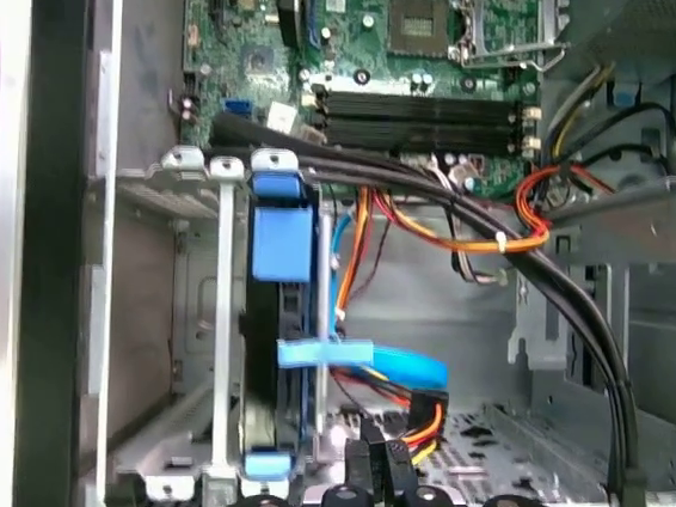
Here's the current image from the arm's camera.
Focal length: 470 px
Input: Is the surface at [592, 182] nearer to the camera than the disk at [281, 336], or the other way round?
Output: the disk at [281, 336]
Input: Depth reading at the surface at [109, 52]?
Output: 7 inches
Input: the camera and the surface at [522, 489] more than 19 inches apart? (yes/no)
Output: no
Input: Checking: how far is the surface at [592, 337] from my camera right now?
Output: 8 inches
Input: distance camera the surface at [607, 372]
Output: 8 inches
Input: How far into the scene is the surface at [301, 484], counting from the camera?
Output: 7 inches
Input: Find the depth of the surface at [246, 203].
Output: 7 inches
